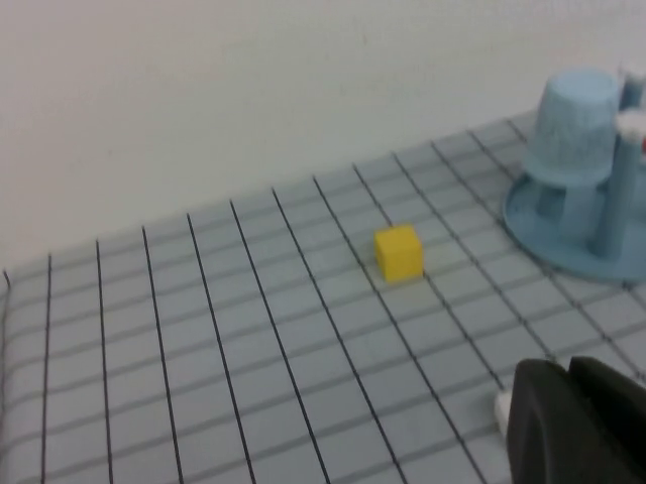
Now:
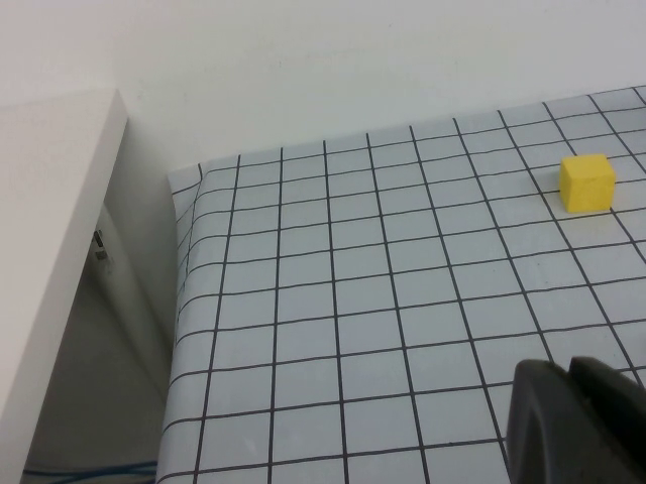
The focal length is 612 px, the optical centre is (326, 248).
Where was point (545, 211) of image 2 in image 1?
[367, 284]
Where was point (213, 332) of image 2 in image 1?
[40, 480]
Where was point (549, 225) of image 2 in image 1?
[372, 299]
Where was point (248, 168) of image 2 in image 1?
[62, 272]
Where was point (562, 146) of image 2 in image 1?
[375, 211]
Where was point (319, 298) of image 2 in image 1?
[155, 419]
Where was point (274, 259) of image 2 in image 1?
[100, 380]
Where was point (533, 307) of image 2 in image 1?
[367, 390]
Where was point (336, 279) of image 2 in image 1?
[171, 392]
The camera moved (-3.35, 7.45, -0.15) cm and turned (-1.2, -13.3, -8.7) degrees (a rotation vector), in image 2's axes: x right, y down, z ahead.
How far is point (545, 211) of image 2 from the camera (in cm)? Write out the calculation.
Same point in image 1: (367, 284)
Lens distortion: small
Corrected for the turn = (367, 284) rotated by (1.2, 13.3, 8.7) degrees = (509, 290)
Parallax in y = 290 - 211 = 79 px
Pixels from centre = 290 - 248 = 42 px
Depth = (focal length * move down - pixels from centre * move ahead) / parallax = (612 * 7.45 - 42 * (-0.15)) / 79 = (4559.4 - (-6.3)) / 79 = 4565.7 / 79 = 57.8 cm
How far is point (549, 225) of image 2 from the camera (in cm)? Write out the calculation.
Same point in image 1: (372, 299)
Lens distortion: small
Corrected for the turn = (372, 299) rotated by (1.2, 13.3, 8.7) degrees = (512, 306)
Parallax in y = 306 - 225 = 81 px
Pixels from centre = 306 - 248 = 58 px
Depth = (focal length * move down - pixels from centre * move ahead) / parallax = (612 * 7.45 - 58 * (-0.15)) / 81 = (4559.4 - (-8.7)) / 81 = 4568.1 / 81 = 56.4 cm
